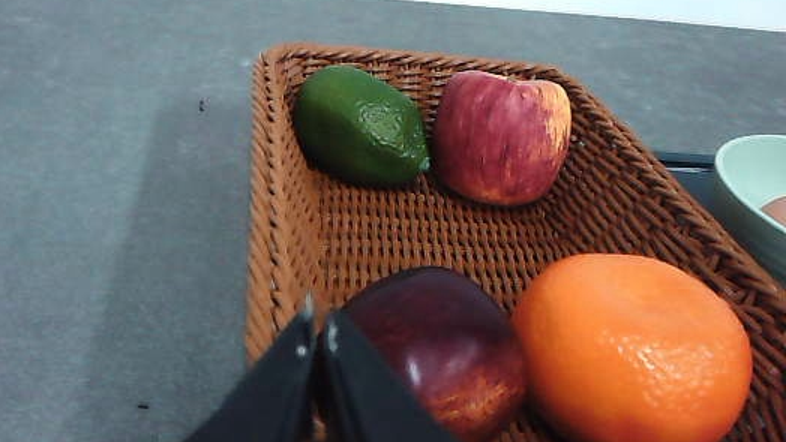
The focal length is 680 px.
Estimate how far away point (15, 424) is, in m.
0.24
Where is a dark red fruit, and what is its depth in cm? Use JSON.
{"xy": [443, 349], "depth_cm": 20.2}
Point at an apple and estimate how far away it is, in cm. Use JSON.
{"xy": [500, 134], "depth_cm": 33.8}
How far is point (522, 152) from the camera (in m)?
0.34
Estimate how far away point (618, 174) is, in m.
0.34
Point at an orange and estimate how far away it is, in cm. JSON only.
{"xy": [633, 352], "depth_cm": 21.3}
